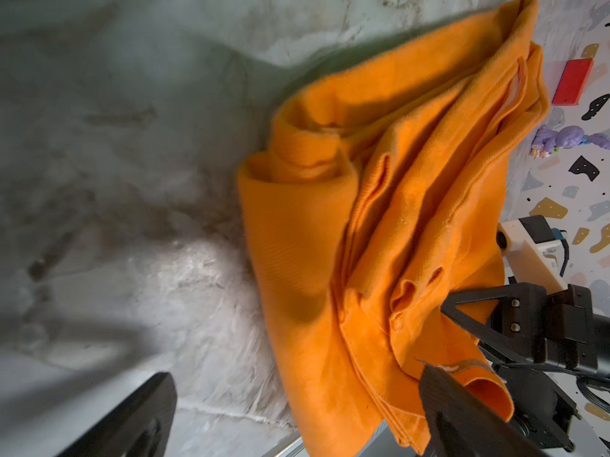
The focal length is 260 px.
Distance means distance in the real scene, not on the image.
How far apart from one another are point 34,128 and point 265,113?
67 millimetres

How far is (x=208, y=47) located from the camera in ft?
0.267

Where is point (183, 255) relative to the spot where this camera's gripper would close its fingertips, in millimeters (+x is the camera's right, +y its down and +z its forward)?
(-44, -42, 2)

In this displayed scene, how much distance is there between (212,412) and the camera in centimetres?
13.3

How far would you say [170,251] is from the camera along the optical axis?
0.093m

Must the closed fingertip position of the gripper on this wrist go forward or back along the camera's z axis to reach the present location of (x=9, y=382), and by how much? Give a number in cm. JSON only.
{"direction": "back", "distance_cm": 2.2}

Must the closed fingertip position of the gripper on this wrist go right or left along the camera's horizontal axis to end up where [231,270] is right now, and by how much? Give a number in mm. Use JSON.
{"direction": "left", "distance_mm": 31}

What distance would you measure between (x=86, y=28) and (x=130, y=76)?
12 millimetres

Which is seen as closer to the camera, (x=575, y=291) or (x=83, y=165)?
(x=83, y=165)

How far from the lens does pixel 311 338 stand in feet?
0.361

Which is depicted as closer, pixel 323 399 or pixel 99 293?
pixel 99 293

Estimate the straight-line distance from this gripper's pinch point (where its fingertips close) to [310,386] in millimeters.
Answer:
34

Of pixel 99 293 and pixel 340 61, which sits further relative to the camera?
pixel 340 61

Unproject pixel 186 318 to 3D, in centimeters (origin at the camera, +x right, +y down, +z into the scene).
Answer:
(-5.0, 3.6, 10.6)

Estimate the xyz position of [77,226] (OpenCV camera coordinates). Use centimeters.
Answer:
(-6.6, 0.0, 7.2)

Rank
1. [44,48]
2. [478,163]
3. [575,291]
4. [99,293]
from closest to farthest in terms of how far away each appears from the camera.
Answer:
[44,48], [99,293], [478,163], [575,291]

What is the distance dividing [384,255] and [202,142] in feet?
0.316

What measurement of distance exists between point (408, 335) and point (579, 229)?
572mm

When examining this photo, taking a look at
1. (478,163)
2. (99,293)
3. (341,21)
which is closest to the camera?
(99,293)

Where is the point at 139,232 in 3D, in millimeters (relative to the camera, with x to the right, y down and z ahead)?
(-55, 1, 84)

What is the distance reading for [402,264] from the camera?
0.158 meters

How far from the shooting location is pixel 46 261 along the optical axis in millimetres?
70

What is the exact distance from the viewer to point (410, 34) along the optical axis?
14.4cm

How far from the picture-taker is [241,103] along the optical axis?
0.307ft

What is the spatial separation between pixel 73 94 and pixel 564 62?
61.3 cm

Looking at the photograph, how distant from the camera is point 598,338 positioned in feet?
0.708

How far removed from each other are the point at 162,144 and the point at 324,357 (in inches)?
4.30
